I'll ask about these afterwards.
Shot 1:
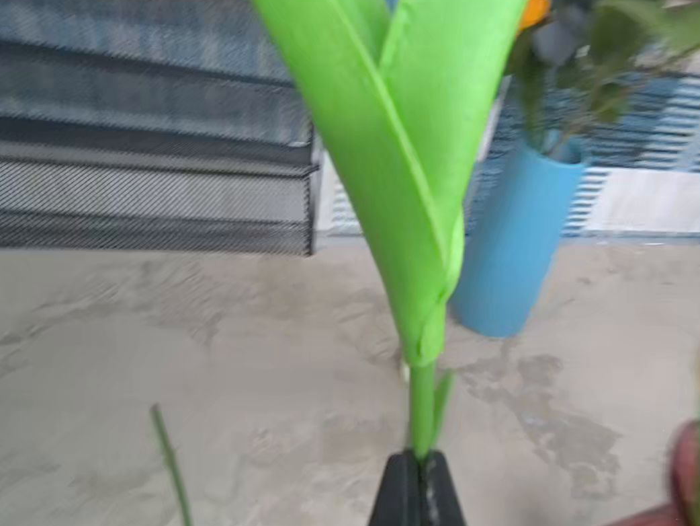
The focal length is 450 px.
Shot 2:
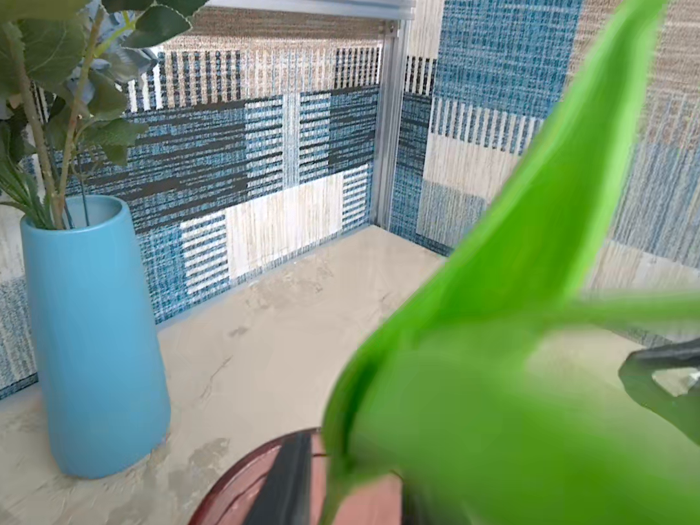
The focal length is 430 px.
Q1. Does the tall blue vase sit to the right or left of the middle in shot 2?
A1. left

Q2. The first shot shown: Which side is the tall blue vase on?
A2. right

